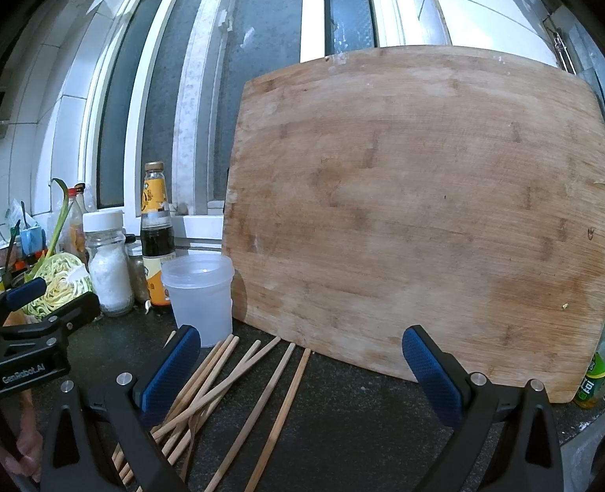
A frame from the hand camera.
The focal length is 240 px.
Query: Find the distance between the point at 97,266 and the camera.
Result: 28.1 cm.
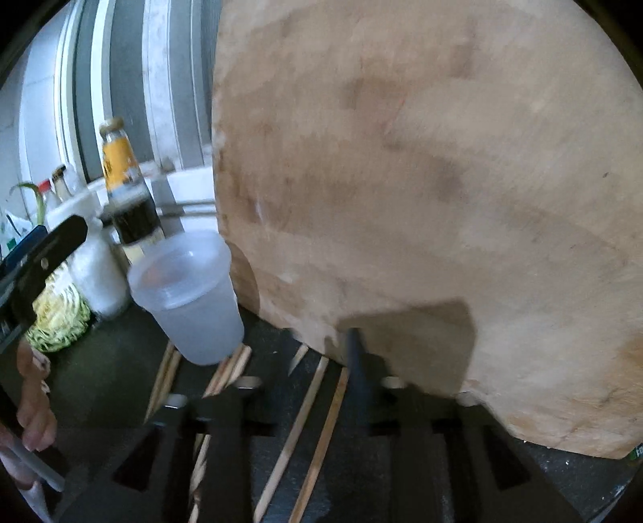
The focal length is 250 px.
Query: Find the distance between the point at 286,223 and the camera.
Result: 17.8 cm.
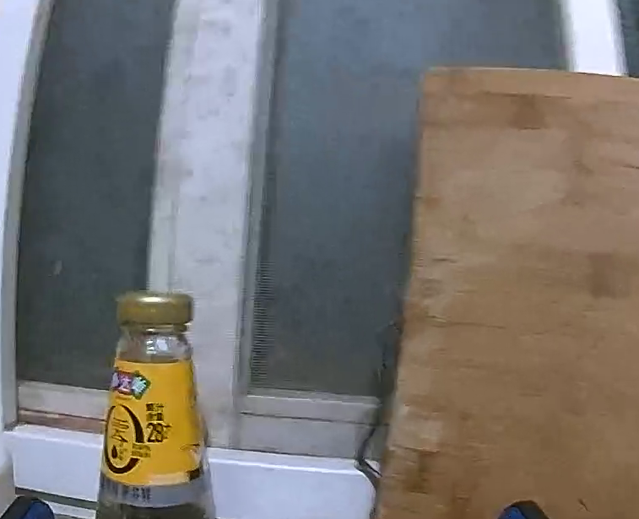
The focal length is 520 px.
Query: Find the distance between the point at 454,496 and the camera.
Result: 23.3 cm.
